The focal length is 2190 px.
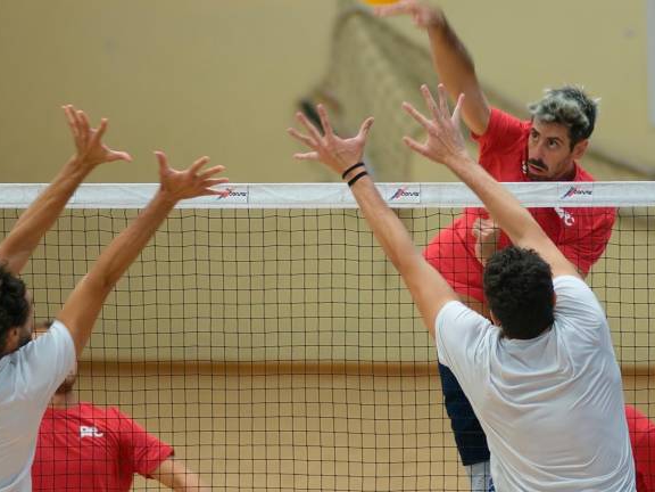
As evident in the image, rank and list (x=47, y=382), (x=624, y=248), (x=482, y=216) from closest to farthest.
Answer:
(x=47, y=382), (x=482, y=216), (x=624, y=248)

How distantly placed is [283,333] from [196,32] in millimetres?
3095

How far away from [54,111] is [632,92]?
574 cm

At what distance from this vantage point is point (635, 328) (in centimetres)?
1931

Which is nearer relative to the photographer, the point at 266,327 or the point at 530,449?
the point at 530,449

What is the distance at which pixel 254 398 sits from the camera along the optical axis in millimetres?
19545

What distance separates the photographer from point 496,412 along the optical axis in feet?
22.5

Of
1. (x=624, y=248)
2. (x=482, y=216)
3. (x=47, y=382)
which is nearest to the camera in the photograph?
(x=47, y=382)

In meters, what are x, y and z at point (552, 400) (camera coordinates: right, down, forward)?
(0.69, 0.47, 6.70)

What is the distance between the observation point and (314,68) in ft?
70.1

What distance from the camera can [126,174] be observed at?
21.7 m

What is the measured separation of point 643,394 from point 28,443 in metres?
13.3

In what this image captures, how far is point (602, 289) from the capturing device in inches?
809

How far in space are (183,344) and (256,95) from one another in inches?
102

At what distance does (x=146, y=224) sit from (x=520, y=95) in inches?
551

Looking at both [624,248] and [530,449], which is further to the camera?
[624,248]

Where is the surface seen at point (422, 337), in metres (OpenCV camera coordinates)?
(0.91, 0.87, 20.89)

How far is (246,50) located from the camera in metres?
21.5

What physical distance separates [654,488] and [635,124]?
12.0 meters

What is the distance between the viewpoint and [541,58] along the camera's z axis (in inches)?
830

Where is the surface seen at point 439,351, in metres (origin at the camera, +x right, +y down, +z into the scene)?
(0.38, 0.35, 7.38)

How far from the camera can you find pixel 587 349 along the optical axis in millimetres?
6792

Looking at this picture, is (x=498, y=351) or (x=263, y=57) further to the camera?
(x=263, y=57)
